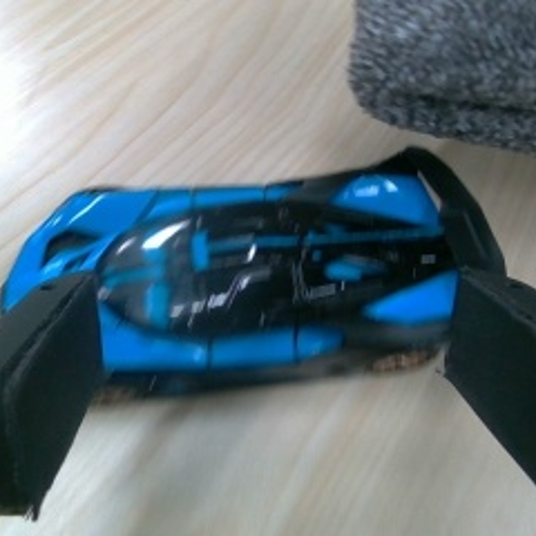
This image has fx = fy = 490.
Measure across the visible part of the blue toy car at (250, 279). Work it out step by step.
Physical size ≈ 6.2 cm
Edges: (239, 186), (264, 381)
Size in the image = √((264 − 239)² + (381 − 186)²) = 197 px
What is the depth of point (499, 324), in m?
0.074
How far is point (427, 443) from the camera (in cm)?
14.7
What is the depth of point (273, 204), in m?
0.151
